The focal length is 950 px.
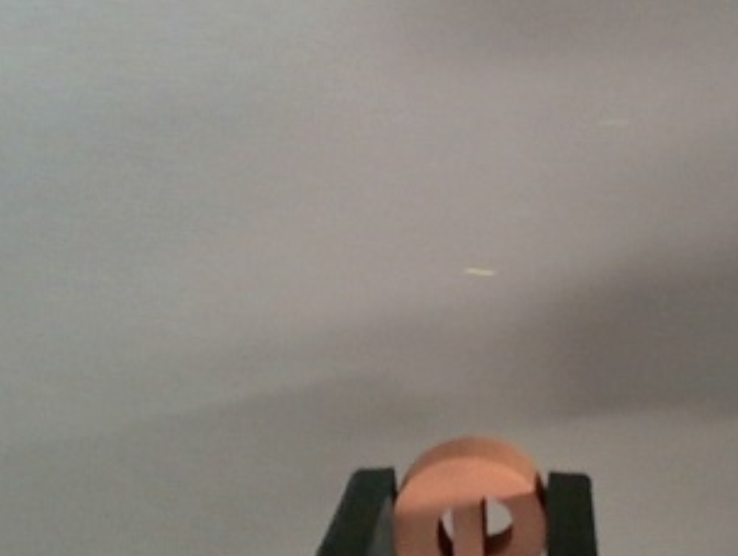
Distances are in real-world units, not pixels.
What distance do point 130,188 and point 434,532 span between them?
103 millimetres

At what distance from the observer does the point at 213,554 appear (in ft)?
0.802

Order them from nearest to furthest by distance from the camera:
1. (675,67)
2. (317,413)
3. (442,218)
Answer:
1. (675,67)
2. (442,218)
3. (317,413)

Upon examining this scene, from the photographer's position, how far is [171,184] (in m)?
0.210

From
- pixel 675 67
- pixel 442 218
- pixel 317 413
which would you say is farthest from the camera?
pixel 317 413

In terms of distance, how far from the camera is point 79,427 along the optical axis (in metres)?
0.237

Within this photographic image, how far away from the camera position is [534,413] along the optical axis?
0.216 metres

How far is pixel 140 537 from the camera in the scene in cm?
24.6

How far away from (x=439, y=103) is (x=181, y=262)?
0.221 feet

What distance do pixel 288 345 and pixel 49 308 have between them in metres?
0.054

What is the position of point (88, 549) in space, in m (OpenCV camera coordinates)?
(-0.066, 0.065, 0.250)

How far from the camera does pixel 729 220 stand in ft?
0.627

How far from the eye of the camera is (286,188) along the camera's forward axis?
0.205m

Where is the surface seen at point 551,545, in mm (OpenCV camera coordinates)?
(26, 38, 135)

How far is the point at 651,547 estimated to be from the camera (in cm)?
22.5

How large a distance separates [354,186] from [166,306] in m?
0.051

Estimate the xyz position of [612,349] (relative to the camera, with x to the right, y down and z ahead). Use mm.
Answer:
(54, 16, 207)

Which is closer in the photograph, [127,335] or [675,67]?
[675,67]

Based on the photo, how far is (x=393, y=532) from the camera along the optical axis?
6.16 inches

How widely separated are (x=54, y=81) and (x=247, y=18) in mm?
43

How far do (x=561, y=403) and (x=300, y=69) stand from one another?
0.093 m

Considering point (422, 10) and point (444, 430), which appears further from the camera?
point (444, 430)
